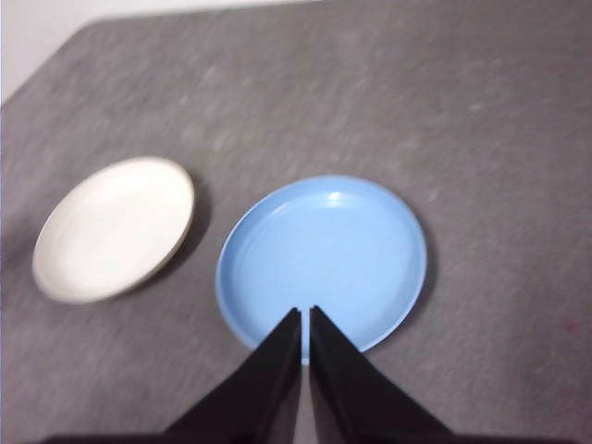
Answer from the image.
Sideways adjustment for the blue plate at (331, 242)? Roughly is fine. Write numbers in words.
Right by twenty-eight millimetres

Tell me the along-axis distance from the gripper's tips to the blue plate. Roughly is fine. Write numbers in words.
Two hundred eighty-one millimetres

